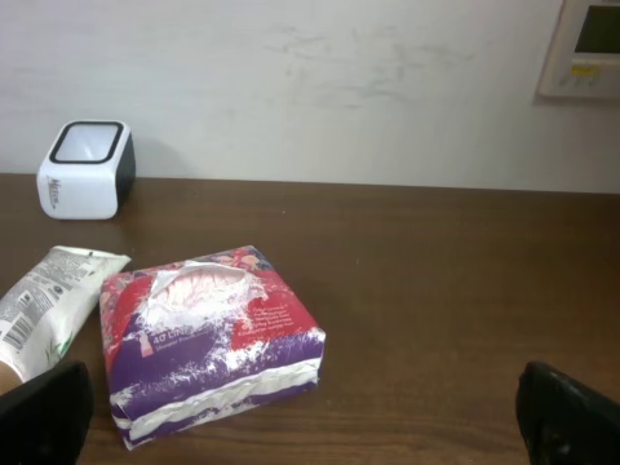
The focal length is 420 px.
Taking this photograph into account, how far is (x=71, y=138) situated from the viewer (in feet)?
1.692

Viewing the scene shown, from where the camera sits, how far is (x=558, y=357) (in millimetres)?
347

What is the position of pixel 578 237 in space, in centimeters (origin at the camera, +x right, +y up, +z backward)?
(33.7, -0.6, -53.2)

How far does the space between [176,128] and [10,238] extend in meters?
0.250

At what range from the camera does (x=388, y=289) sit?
0.412 meters

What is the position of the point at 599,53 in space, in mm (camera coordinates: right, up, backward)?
(380, 235, -555)

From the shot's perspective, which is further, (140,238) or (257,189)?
(257,189)

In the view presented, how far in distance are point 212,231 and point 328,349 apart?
0.223 metres

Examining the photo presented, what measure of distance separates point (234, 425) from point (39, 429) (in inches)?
8.46

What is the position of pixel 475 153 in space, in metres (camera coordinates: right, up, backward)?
(0.245, 0.118, -0.625)

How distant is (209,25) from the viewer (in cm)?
52.6

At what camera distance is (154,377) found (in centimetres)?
23.5

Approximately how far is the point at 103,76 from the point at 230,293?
424 millimetres

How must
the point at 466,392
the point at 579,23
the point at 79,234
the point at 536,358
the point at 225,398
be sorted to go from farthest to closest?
the point at 579,23, the point at 79,234, the point at 536,358, the point at 466,392, the point at 225,398

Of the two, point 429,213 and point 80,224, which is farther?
point 429,213

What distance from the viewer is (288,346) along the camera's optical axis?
0.265m

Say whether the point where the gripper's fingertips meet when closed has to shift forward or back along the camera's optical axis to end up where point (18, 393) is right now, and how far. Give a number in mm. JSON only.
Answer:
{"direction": "back", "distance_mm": 20}

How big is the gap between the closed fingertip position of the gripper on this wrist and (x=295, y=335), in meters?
0.177

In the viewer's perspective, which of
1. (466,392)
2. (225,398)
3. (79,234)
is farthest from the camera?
(79,234)

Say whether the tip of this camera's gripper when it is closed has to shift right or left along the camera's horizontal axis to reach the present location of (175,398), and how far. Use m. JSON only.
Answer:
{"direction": "left", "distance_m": 0.075}

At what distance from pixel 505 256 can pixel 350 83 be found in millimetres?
297

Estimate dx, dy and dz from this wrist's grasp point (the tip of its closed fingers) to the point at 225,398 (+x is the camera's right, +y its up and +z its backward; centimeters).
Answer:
(-5.0, -6.9, -16.5)

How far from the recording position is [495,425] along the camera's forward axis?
28.6cm

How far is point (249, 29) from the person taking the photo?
529mm

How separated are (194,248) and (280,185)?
0.668 ft

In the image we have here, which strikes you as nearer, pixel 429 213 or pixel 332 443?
pixel 332 443

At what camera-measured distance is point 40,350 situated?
27.5 centimetres
